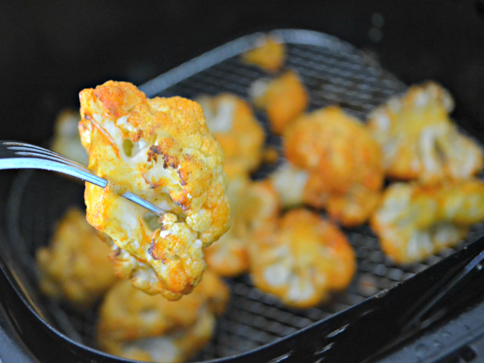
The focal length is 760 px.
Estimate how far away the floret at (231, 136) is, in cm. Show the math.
Endpoints: (220, 94), (251, 171)
Real span ~ 3.6 cm
Span in pixels = sqrt((251 - 220)**2 + (171 - 94)**2) = 83 px
Depth = focal length * real span / span in pixels = 760 * 3.6 / 83 = 33.0 cm
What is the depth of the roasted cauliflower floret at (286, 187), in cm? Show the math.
Endpoints: (288, 162), (288, 207)
Real span ~ 1.9 cm
Span in pixels = 207 - 162 = 45 px
Depth = focal length * real span / span in pixels = 760 * 1.9 / 45 = 32.1 cm
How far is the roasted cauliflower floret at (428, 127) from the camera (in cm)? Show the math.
Endpoints: (412, 85), (465, 179)
Real span ~ 4.4 cm
Span in pixels = sqrt((465 - 412)**2 + (179 - 85)**2) = 108 px
Depth = focal length * real span / span in pixels = 760 * 4.4 / 108 = 31.0 cm
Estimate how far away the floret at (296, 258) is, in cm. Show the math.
Endpoints: (249, 258), (355, 258)
Real span ~ 4.0 cm
Span in pixels = 355 - 249 = 106 px
Depth = focal length * real span / span in pixels = 760 * 4.0 / 106 = 28.7 cm
